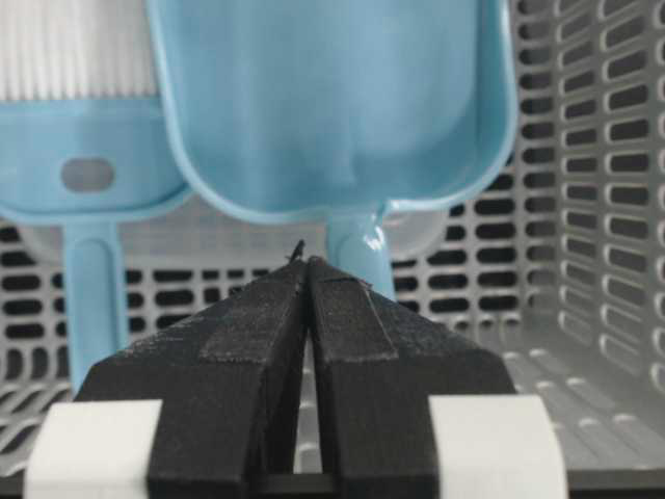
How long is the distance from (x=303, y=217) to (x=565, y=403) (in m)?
0.165

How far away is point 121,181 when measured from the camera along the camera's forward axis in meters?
0.301

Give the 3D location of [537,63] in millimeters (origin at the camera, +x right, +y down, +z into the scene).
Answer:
(128, -106, 387)

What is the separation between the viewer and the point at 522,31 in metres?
0.390

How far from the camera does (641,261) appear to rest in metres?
0.311

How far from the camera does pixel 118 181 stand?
0.301 m

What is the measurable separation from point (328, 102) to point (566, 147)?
0.487ft

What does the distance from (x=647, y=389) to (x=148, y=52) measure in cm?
27.4

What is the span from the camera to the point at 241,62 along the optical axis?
0.986ft

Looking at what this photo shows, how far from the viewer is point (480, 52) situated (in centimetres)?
31.6

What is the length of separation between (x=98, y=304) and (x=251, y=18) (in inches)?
5.77

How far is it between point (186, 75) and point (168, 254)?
8.4 centimetres

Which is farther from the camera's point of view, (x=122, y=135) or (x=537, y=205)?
(x=537, y=205)

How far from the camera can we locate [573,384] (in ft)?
1.123

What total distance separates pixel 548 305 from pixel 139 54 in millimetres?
263

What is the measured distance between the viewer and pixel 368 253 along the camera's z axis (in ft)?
0.928

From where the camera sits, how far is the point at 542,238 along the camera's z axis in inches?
15.38

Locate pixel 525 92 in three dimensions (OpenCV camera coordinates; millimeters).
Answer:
(120, -90, 388)

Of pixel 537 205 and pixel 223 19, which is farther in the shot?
pixel 537 205

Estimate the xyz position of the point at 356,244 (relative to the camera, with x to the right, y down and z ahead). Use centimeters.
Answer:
(1.6, 0.0, 28.2)
